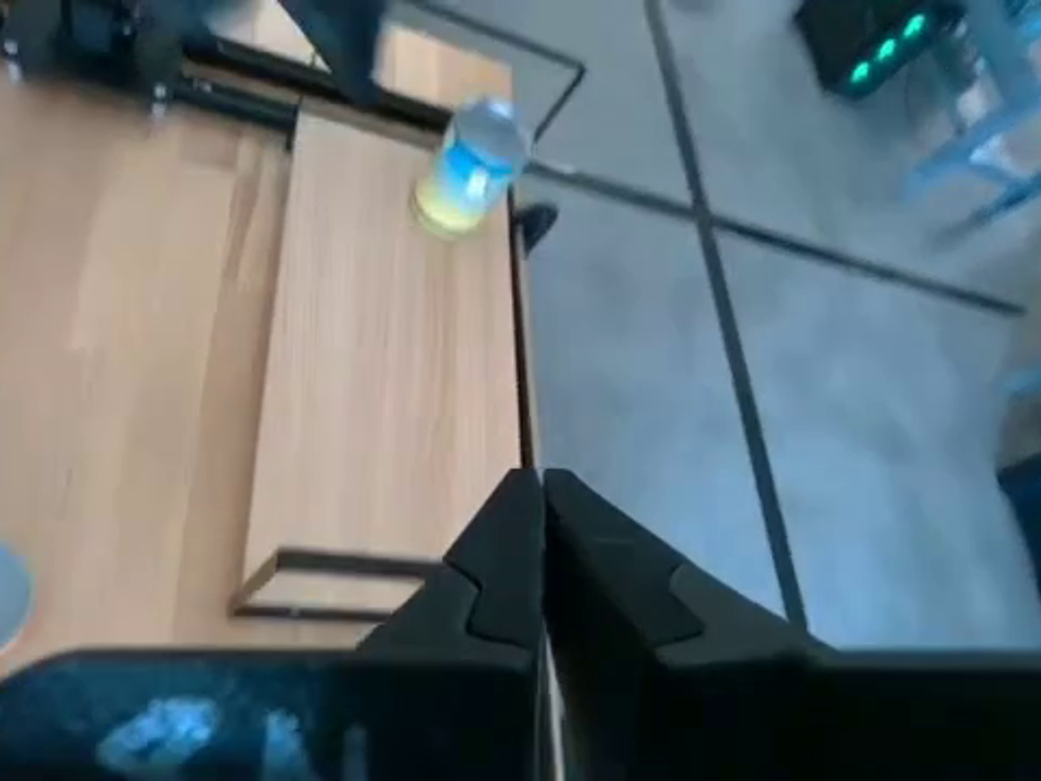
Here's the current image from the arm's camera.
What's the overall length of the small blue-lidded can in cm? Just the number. 11.7
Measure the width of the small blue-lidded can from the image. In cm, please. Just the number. 5.8
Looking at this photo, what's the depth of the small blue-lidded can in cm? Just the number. 52.3
